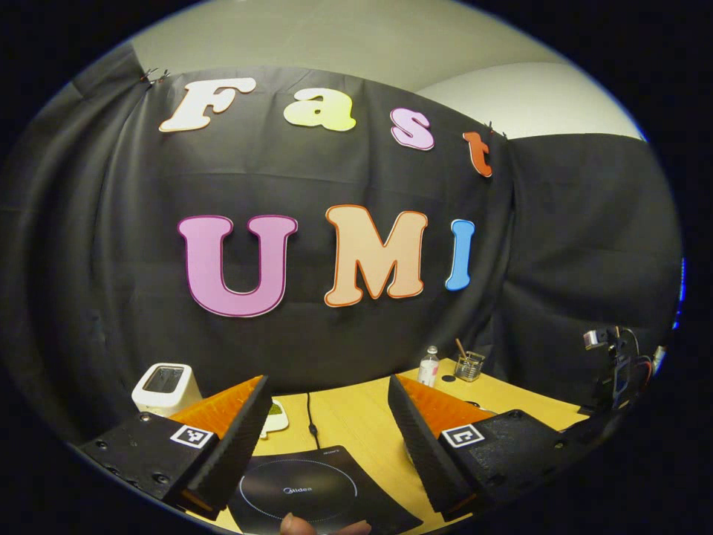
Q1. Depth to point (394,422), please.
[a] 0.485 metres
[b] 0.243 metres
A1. [a] 0.485 metres

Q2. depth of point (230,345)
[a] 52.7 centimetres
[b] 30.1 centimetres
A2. [a] 52.7 centimetres

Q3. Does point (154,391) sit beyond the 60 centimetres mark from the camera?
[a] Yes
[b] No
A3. [b] No

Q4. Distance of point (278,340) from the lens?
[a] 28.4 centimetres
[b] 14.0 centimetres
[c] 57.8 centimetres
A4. [c] 57.8 centimetres

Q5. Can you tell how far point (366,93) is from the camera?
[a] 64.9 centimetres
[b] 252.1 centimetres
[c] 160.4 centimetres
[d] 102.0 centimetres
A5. [a] 64.9 centimetres

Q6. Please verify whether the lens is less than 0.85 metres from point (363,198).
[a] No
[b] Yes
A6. [b] Yes

